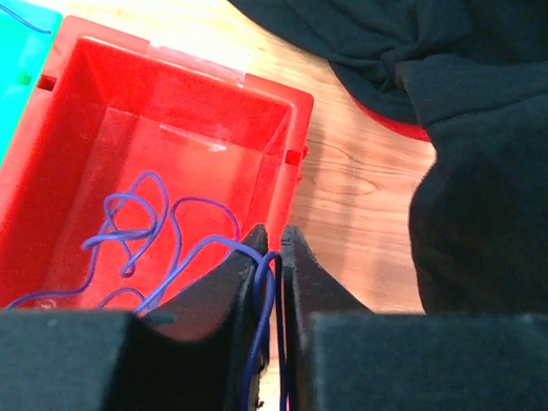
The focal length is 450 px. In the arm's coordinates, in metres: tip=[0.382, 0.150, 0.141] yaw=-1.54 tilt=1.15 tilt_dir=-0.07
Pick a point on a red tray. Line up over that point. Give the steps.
Red tray: at (138, 228)
Spot straight below the gripper: (236, 267)
Error right in the picture ≈ -0.057 m
Error up in the picture ≈ 0.020 m
Picture right, in the arm's axes = (cos(yaw), sin(yaw)) = (cos(-1.54), sin(-1.54)) = (0.031, -1.000)
Picture up, in the arm's axes = (-sin(yaw), cos(yaw)) = (1.000, 0.031)
Move = error right * picture right + error up * picture up = -0.057 * (0.031, -1.000) + 0.020 * (1.000, 0.031) = (0.018, 0.058) m
Target = tip + move = (0.382, 0.150) + (0.018, 0.058) = (0.400, 0.208) m
Length of the move = sqrt(0.018^2 + 0.058^2) = 0.061 m
Lined up before the move (within 0.02 m)? 0.061 >= 0.02, so no
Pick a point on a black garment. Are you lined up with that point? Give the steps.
Black garment: at (536, 86)
Spot straight below the gripper: (236, 267)
Error right in the picture ≈ 0.048 m
Error up in the picture ≈ 0.028 m
Picture right, in the arm's axes = (cos(yaw), sin(yaw)) = (cos(-1.54), sin(-1.54)) = (0.031, -1.000)
Picture up, in the arm's axes = (-sin(yaw), cos(yaw)) = (1.000, 0.031)
Move = error right * picture right + error up * picture up = 0.048 * (0.031, -1.000) + 0.028 * (1.000, 0.031) = (0.029, -0.047) m
Target = tip + move = (0.382, 0.150) + (0.029, -0.047) = (0.411, 0.103) m
Length of the move = sqrt(0.029^2 + (-0.047)^2) = 0.055 m
Lined up (within 0.02 m)? 0.055 >= 0.02, so no
